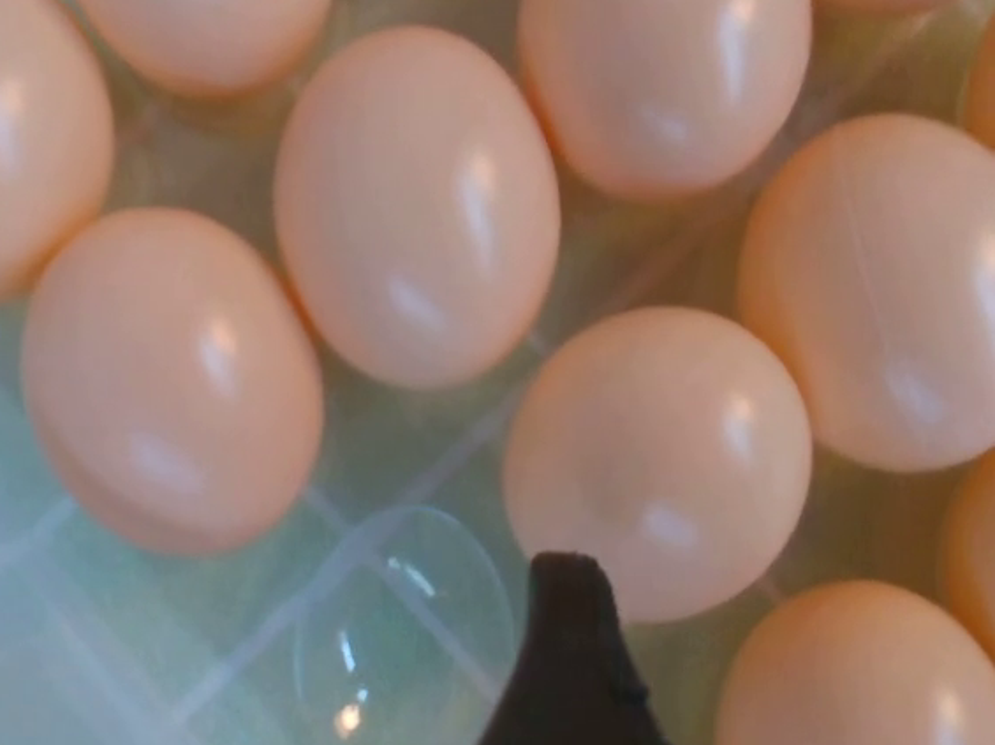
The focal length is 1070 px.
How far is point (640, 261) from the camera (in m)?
0.189
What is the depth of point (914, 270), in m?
0.153
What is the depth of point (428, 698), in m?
0.198
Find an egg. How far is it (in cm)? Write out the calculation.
Location: (171, 376)
Opposite edges: (92, 228), (248, 540)
Apparent size = √((248 - 92)² + (540 - 228)²) = 349 px
Physical size ≈ 5.2 cm
Distance = focal length × physical size / apparent size = 1070 × 5.2 / 349 = 15.9 cm
